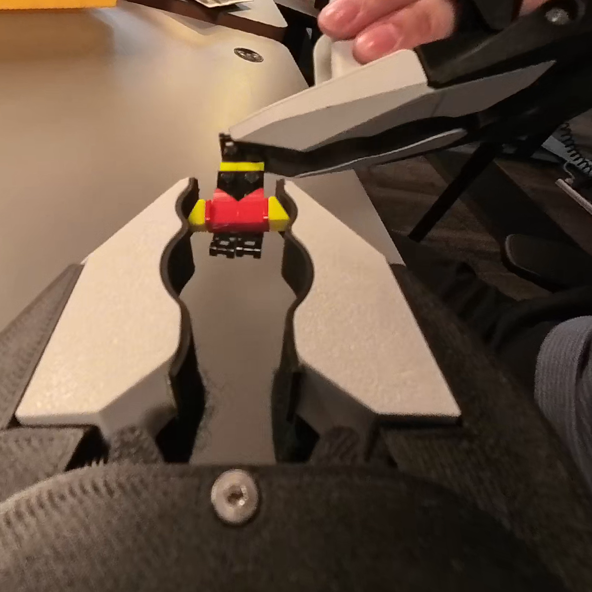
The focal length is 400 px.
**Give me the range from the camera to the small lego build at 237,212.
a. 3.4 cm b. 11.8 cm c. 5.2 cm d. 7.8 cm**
b

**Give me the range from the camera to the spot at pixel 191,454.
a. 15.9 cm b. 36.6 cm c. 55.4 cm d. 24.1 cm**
a

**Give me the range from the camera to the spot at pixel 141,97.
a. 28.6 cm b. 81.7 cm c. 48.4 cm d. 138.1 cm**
a

